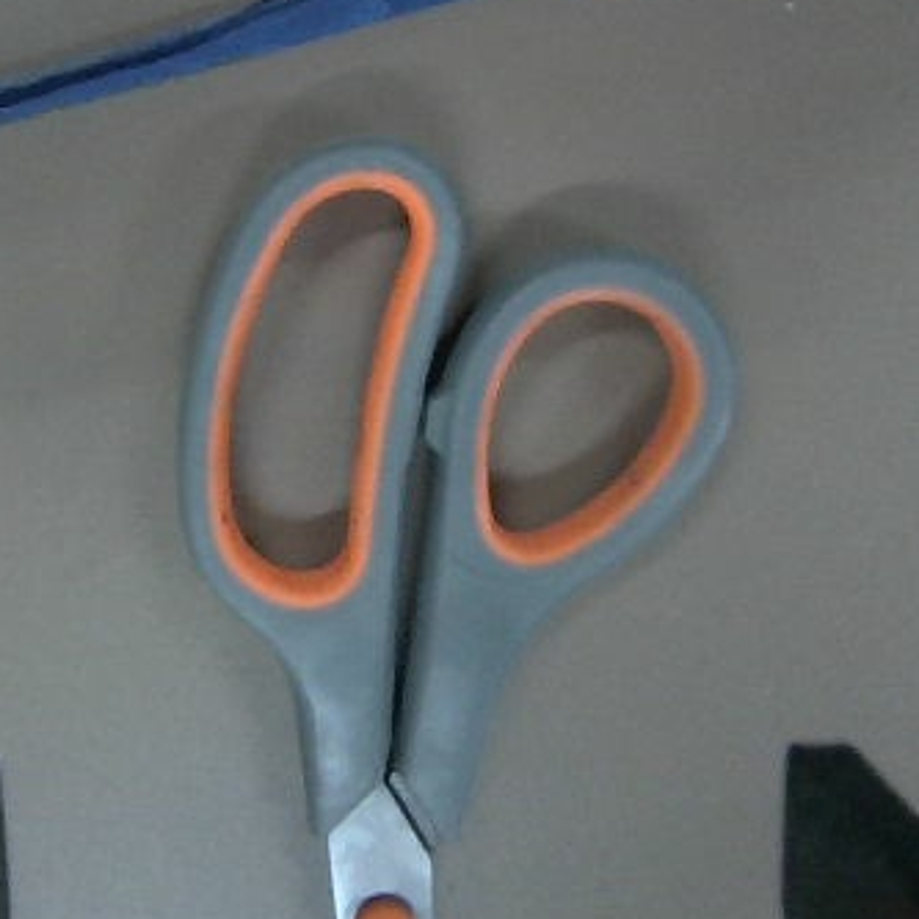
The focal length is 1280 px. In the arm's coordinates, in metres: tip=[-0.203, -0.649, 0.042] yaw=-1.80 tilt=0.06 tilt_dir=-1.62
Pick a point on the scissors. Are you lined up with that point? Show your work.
Scissors: pixel (390, 732)
Where the gripper would land: (360, 690)
Offset right in the picture ≈ 0.005 m
Offset up in the picture ≈ -0.009 m
Picture right, in the arm's axes = (cos(yaw), sin(yaw)) = (cos(-1.80), sin(-1.80)) = (-0.227, -0.974)
Picture up, in the arm's axes = (-sin(yaw), cos(yaw)) = (0.974, -0.227)
Move = offset right × picture right + offset up × picture up = 0.005 × (-0.227, -0.974) + (-0.009) × (0.974, -0.227) = (-0.010, -0.003) m
New position = tip + move = (-0.203, -0.649) + (-0.010, -0.003) = (-0.213, -0.652) m
Length of the move = √((-0.010)² + (-0.003)²) = 0.010 m
Lined up (within 0.02 m)? 0.010 < 0.02, so yes
